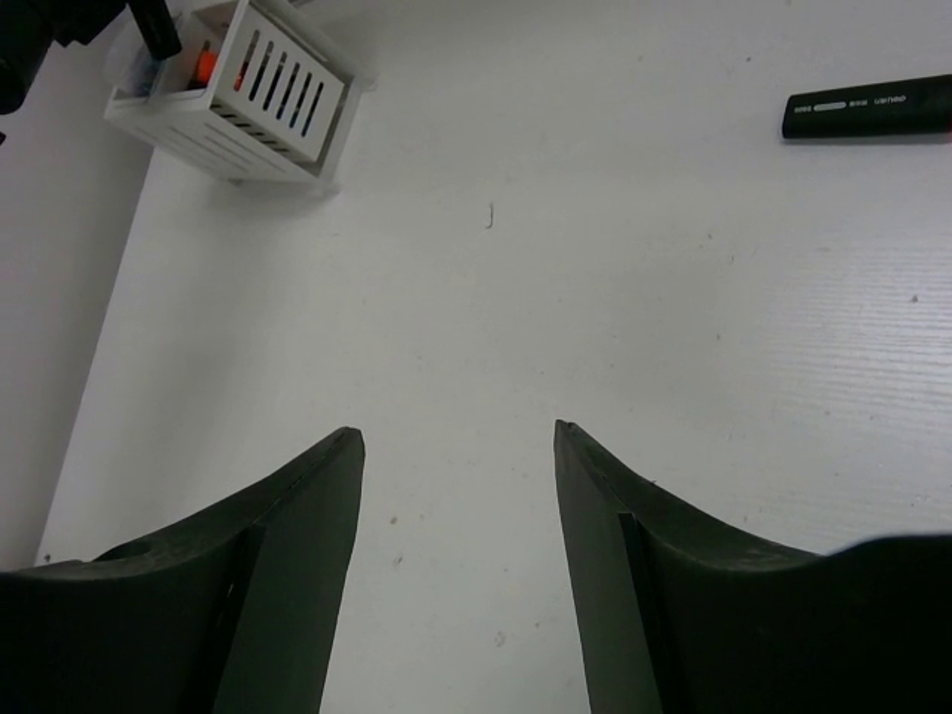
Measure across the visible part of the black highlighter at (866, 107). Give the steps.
Physical size: about 2.5 cm
Endpoints: (866, 85), (868, 135)
Size in pixels = sqrt((868 - 866)^2 + (135 - 85)^2) = 50 px
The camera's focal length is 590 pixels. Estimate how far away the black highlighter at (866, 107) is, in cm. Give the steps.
Distance = focal length * physical size / size in pixels = 590 * 2.5 / 50 = 29.5 cm
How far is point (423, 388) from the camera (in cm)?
41.8
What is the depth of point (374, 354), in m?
0.452
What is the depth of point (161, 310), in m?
0.653
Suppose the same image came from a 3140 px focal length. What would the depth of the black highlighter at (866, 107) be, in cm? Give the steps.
Distance = focal length * physical size / size in pixels = 3140 * 2.5 / 50 = 157.0 cm
